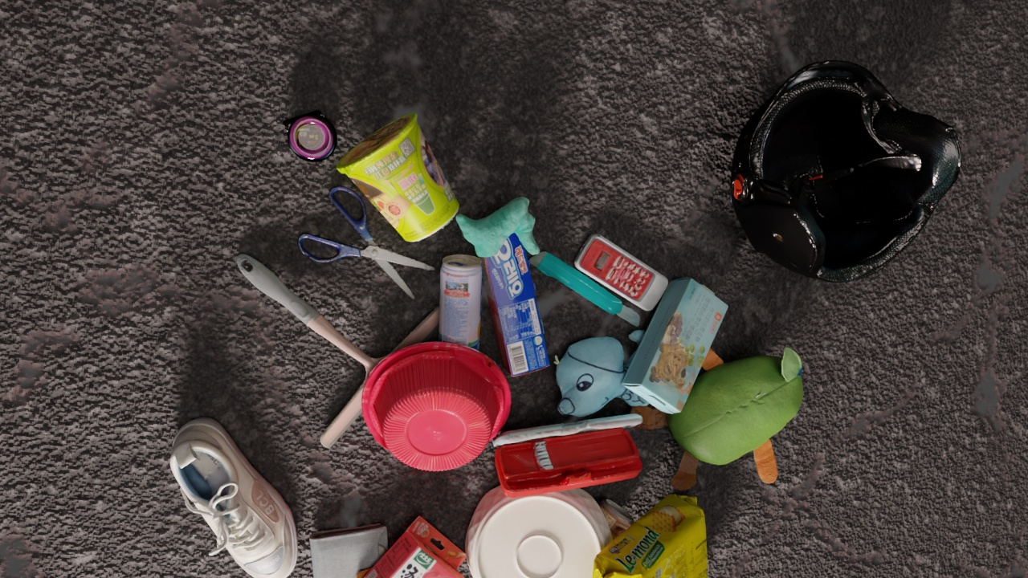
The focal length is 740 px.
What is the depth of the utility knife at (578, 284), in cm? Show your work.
Edge pixels: (533, 255), (640, 320)
True span parallel to the image plane ≈ 17.0 cm
Apparent span = √((640 - 533)² + (320 - 255)²) = 125 px
Depth = focal length × true span / apparent span = 740 × 17.0 / 125 = 100.6 cm
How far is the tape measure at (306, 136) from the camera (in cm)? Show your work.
Edge pixels: (305, 113), (318, 161)
True span parallel to the image plane ≈ 5.9 cm
Apparent span = √((318 - 305)² + (161 - 113)²) = 50 px
Depth = focal length × true span / apparent span = 740 × 5.9 / 50 = 87.3 cm
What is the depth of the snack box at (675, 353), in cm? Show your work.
Edge pixels: (705, 286), (649, 404)
True span parallel to the image plane ≈ 17.8 cm
Apparent span = √((705 - 649)² + (404 - 286)²) = 131 px
Depth = focal length × true span / apparent span = 740 × 17.8 / 131 = 100.5 cm
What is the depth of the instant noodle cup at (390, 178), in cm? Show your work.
Edge pixels: (372, 134), (433, 234)
True span parallel to the image plane ≈ 14.0 cm
Apparent span = √((433 - 372)² + (234 - 134)²) = 117 px
Depth = focal length × true span / apparent span = 740 × 14.0 / 117 = 88.5 cm
